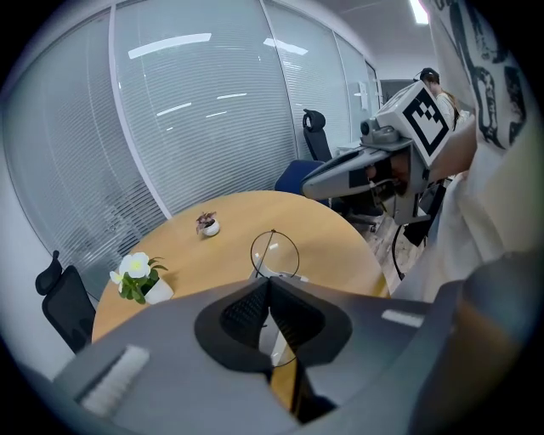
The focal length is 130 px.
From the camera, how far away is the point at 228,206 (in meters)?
0.62

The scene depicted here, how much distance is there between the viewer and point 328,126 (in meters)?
1.18

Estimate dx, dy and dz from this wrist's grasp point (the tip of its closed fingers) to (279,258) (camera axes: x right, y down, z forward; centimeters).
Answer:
(1.7, 5.4, 19.8)

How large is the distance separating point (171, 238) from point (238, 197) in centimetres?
38.7

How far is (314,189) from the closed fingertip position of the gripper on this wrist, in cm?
10.0

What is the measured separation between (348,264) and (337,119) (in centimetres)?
173.0

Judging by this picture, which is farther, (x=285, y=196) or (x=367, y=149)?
(x=285, y=196)

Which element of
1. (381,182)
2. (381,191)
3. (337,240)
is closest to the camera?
(381,182)

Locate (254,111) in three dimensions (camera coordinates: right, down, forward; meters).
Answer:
(-0.101, -0.716, 0.737)

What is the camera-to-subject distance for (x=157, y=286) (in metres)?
0.22

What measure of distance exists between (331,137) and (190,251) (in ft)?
5.53

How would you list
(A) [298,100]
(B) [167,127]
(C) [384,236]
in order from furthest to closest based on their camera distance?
(C) [384,236] → (A) [298,100] → (B) [167,127]

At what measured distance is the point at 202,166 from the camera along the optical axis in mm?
712

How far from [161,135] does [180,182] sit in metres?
0.29

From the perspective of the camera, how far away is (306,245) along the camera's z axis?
32.2cm

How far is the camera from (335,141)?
1.32 meters

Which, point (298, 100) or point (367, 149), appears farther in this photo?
point (298, 100)

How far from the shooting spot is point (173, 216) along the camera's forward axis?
69.4 cm

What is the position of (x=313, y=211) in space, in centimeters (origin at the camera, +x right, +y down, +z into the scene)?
(15.7, -1.6, 44.2)

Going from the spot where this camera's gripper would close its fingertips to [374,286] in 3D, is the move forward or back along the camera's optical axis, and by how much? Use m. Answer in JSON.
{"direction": "forward", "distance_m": 0.082}

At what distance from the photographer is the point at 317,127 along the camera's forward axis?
876mm

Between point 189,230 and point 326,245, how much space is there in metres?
0.53

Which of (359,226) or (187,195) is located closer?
(187,195)

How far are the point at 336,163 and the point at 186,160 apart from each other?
2.600 feet

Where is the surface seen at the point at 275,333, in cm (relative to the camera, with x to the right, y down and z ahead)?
(1.1, 20.0, 17.1)

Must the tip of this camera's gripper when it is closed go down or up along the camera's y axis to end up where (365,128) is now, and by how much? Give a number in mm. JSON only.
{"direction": "up", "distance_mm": 168}

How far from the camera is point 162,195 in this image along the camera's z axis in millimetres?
632
